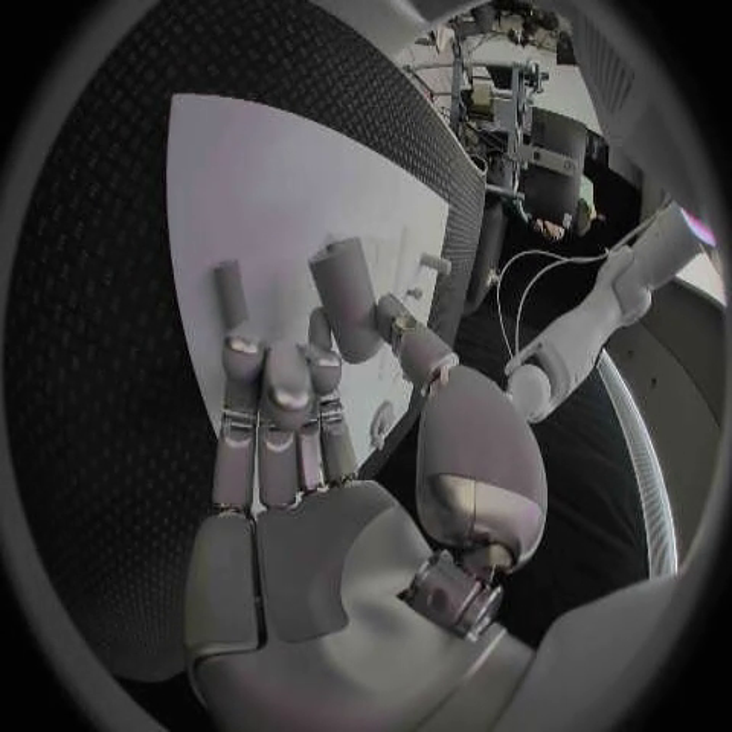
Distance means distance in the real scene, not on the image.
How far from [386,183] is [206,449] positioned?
0.251m

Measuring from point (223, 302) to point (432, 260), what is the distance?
0.255 meters

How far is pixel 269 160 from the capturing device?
9.3cm

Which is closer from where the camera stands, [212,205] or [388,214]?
[212,205]

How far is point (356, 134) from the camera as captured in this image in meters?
0.132

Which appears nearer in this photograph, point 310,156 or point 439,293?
point 310,156

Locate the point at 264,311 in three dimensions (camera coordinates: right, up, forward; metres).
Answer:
(-0.066, 0.029, 0.131)

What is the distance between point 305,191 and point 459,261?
45.9 centimetres

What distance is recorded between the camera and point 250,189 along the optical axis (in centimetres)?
9.3

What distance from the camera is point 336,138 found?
119 mm

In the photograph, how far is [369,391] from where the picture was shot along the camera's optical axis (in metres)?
0.299

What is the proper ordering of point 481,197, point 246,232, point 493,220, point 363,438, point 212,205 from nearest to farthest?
point 212,205 < point 246,232 < point 363,438 < point 481,197 < point 493,220

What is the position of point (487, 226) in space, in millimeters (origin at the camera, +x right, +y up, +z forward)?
(848, 743, 1100)

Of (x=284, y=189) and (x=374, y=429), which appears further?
(x=374, y=429)

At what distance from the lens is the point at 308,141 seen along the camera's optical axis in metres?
0.105

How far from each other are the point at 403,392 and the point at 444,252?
0.243m

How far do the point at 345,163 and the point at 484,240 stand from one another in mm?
1459

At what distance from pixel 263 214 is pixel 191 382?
0.319ft

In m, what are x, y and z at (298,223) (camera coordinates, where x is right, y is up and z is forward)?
(-0.043, 0.079, 0.126)

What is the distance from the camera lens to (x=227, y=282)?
0.092 m

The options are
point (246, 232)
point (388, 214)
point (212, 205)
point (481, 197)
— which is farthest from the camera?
point (481, 197)

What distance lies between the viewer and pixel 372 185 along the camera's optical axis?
0.163 m

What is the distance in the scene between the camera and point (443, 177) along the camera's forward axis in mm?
263
